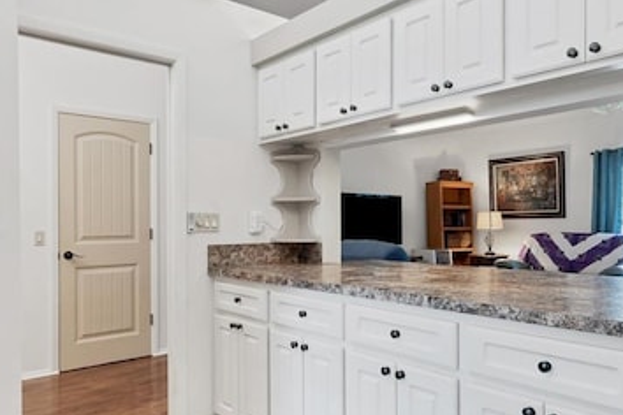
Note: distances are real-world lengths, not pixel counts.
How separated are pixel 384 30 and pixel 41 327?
350cm

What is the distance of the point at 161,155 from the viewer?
481 centimetres

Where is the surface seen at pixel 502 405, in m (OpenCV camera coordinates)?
(0.58, 0.60, 1.50)

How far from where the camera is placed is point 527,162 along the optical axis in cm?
717

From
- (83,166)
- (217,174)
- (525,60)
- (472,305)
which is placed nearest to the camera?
(472,305)

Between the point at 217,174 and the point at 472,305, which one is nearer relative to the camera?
the point at 472,305

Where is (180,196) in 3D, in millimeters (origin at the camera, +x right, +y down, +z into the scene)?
(-734, -58, 2973)

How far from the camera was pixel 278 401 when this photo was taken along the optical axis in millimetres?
2447

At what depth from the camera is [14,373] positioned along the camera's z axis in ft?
5.82

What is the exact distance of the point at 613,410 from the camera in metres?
1.26

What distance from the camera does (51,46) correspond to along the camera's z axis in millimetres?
4345

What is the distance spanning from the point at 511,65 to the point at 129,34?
1.94m

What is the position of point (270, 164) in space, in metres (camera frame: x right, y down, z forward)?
(-0.26, -0.27, 3.34)

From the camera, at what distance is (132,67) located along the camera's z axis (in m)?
4.72

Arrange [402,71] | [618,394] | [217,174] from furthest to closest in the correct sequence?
1. [217,174]
2. [402,71]
3. [618,394]

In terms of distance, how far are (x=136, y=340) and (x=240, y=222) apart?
7.05 feet

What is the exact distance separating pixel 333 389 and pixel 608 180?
5.63 meters

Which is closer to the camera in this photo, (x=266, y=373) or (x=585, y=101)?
(x=585, y=101)

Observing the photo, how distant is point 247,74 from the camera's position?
10.7 ft

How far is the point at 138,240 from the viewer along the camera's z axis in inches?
186

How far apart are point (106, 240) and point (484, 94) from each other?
3564mm

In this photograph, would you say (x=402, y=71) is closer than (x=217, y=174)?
Yes

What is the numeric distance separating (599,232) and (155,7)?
5686 millimetres
